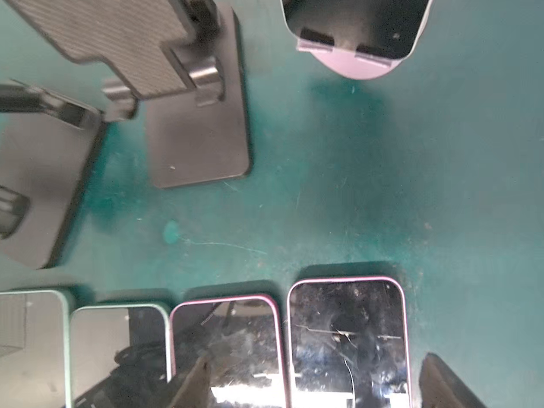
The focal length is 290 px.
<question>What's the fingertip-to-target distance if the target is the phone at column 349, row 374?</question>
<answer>Distance is 10.0 centimeters.</answer>
